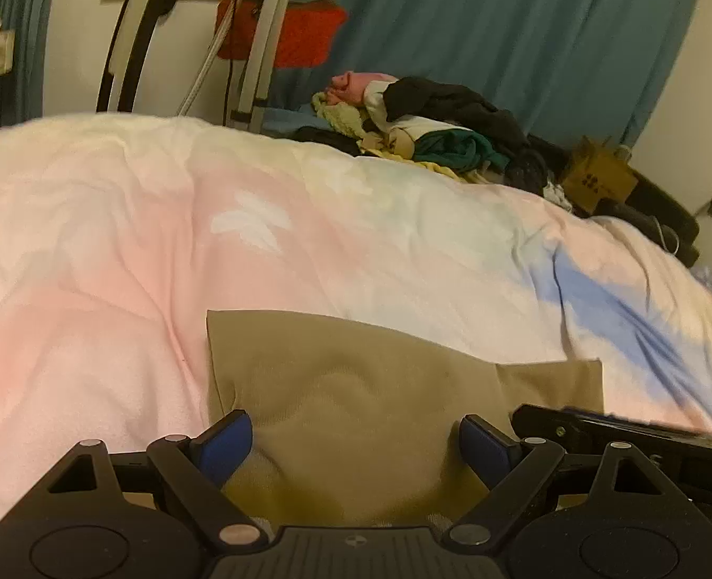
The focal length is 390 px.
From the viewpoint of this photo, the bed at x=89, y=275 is nineteen centimetres away.
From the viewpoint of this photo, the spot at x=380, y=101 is one hundred four centimetres away.
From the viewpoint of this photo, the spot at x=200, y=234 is twenty-five centimetres away.
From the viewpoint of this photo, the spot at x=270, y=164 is thirty-six centimetres away.
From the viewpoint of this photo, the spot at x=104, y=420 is thirteen centimetres away.
